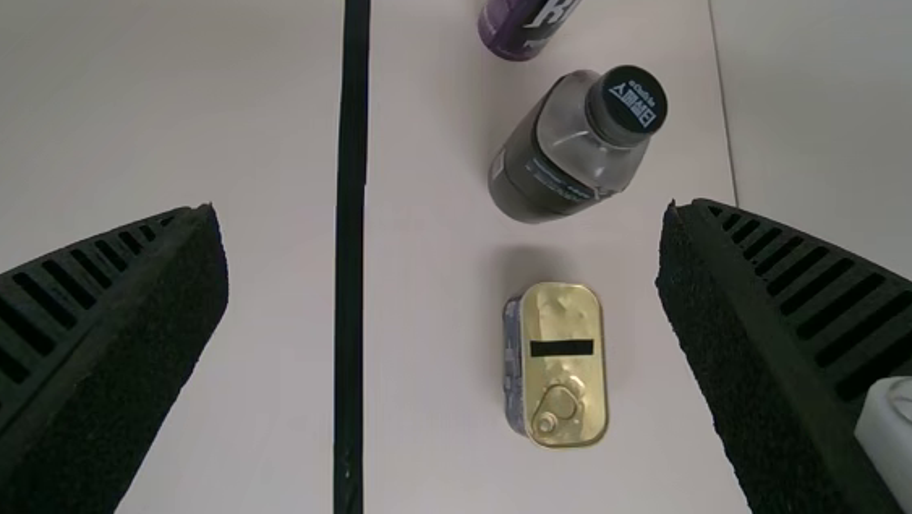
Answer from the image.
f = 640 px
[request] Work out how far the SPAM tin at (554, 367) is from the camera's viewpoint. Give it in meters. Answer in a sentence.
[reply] The SPAM tin at (554, 367) has a depth from the camera of 0.40 m.
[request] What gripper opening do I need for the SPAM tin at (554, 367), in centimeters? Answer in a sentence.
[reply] The real-world width of the SPAM tin at (554, 367) is close to 6 cm.
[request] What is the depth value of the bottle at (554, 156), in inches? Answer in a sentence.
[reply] The z-distance from the camera to the bottle at (554, 156) is 14 in.
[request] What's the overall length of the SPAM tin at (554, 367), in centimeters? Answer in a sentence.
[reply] From one end to the other, the SPAM tin at (554, 367) is roughly 10 cm.
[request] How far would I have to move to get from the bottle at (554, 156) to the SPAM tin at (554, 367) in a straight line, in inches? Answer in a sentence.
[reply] Measured point to point, the bottle at (554, 156) and the SPAM tin at (554, 367) are 5 in apart.
